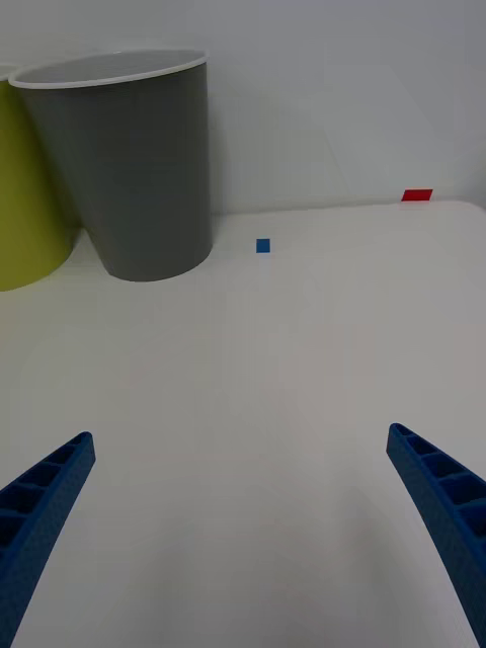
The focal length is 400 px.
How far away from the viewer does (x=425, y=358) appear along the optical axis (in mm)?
373

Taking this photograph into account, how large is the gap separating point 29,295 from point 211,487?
357mm

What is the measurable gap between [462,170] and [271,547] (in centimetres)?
59.2

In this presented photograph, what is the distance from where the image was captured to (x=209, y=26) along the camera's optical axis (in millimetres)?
471

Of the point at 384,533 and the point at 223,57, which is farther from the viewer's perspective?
the point at 223,57

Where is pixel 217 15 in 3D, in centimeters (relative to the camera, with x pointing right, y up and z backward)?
(-2.6, 36.8, -46.4)

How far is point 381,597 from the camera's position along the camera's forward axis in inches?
9.19

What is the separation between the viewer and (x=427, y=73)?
0.505 m

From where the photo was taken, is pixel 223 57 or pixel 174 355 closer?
pixel 174 355

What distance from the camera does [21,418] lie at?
354 mm

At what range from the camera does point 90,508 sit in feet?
0.943

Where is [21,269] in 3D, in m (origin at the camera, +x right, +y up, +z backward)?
(-0.276, 0.073, -0.503)

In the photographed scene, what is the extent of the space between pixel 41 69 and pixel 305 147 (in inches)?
13.53

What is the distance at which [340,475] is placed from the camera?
0.961 ft

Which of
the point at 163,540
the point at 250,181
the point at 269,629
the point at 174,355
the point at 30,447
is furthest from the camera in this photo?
the point at 250,181

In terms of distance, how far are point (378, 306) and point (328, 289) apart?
0.060 m

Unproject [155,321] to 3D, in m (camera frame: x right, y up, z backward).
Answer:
(-0.093, 0.006, -0.444)

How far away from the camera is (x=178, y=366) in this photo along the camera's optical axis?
0.389m

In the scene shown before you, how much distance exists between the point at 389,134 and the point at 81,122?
16.28 inches

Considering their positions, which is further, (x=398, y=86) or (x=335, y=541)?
(x=398, y=86)

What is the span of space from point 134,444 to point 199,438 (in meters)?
0.054

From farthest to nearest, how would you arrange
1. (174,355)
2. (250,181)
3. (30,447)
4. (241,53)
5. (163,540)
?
(250,181) > (241,53) > (174,355) > (30,447) > (163,540)

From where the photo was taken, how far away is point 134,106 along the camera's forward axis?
0.360m
